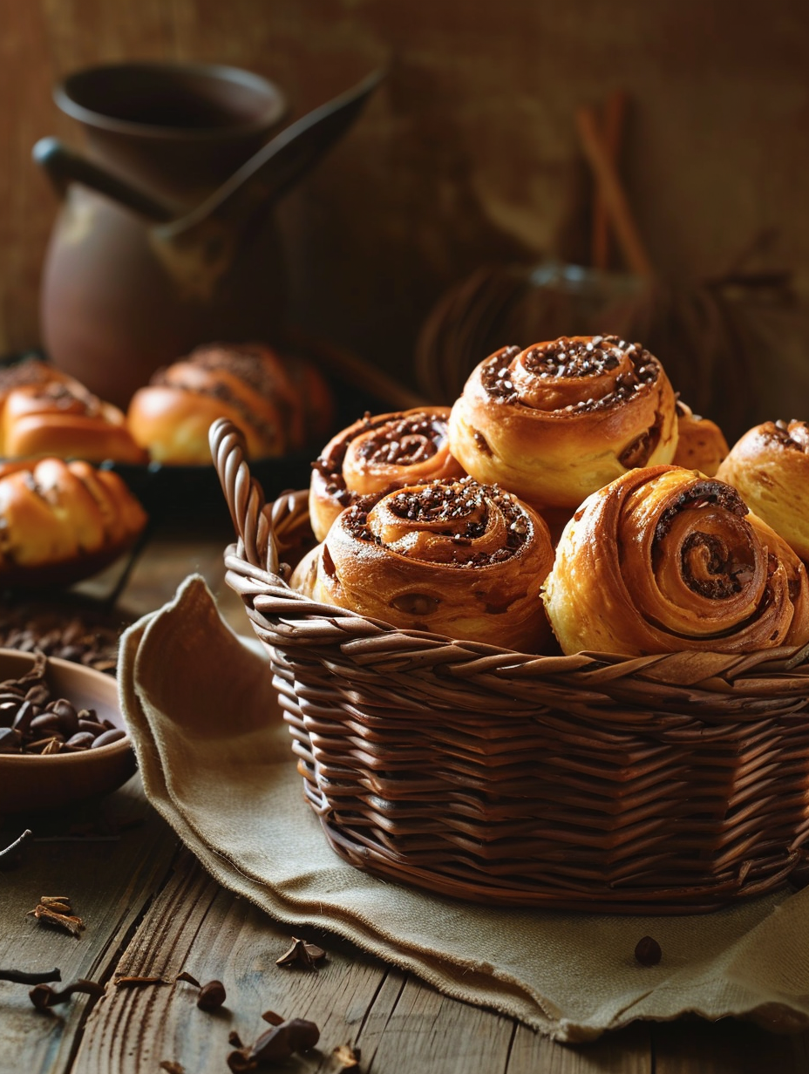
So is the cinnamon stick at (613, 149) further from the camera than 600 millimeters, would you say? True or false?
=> True
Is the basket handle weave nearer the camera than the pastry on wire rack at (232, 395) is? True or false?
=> True
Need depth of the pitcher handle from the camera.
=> 966 millimeters
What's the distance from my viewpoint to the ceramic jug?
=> 1006 millimeters
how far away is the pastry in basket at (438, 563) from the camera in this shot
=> 613 millimeters
